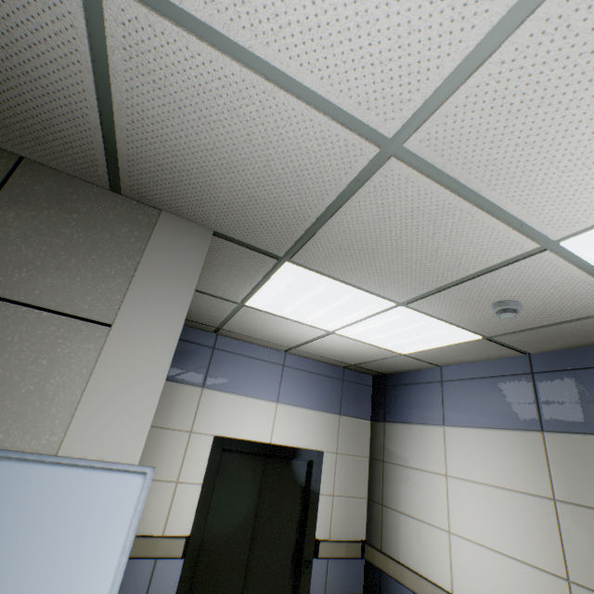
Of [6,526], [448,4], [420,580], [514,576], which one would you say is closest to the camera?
[448,4]

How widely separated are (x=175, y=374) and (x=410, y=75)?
357 cm

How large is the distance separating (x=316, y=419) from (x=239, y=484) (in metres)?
1.25

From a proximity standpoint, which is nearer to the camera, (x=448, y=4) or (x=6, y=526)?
(x=448, y=4)

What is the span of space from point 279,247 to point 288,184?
1.72 feet

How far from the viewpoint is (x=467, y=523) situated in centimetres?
288

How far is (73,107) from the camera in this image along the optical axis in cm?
115

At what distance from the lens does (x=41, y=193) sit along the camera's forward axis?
145 cm

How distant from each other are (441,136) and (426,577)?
4.05 metres

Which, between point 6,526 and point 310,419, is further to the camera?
point 310,419

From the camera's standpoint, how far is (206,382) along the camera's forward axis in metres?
3.66

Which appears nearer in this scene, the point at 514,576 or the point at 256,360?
the point at 514,576

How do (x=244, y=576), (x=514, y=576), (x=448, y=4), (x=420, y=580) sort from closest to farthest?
(x=448, y=4) < (x=514, y=576) < (x=420, y=580) < (x=244, y=576)

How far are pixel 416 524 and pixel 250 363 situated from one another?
2.66 m

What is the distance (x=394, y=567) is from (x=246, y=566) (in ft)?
5.50

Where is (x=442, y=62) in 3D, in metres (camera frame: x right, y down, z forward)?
(0.41, -0.67, 0.85)

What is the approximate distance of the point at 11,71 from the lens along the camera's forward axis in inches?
41.8

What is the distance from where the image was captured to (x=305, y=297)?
7.98 ft

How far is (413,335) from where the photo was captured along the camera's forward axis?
2.86m

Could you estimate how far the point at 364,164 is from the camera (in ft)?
3.92

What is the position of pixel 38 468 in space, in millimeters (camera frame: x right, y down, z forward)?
(-892, 591, 1025)

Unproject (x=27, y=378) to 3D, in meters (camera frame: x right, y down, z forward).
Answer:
(-1.10, 0.33, 1.21)

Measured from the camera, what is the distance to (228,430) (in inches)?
142
